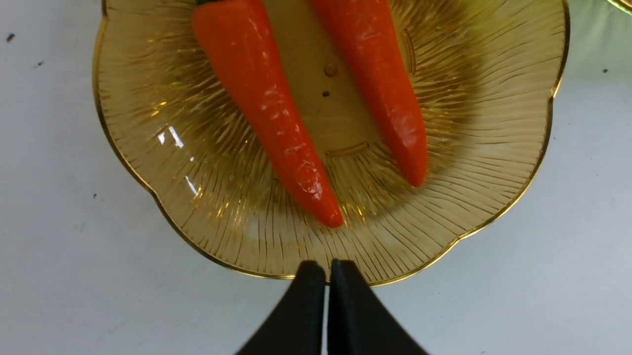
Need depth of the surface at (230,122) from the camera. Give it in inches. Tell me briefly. The range from the camera to the surface at (230,122) is 10.5 in.
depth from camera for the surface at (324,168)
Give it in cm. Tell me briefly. In camera coordinates, the surface at (324,168) has a depth of 27.7 cm.
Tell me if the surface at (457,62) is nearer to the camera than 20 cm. No
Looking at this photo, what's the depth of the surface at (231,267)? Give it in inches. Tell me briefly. From the lens, the surface at (231,267) is about 9.4 in away.
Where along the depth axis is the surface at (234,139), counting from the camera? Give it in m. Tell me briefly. Relative to the camera, the surface at (234,139) sits at a depth of 0.268 m.
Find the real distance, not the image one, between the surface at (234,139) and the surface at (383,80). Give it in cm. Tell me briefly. As the crow flies, the surface at (234,139) to the surface at (383,80) is 9.5 cm.
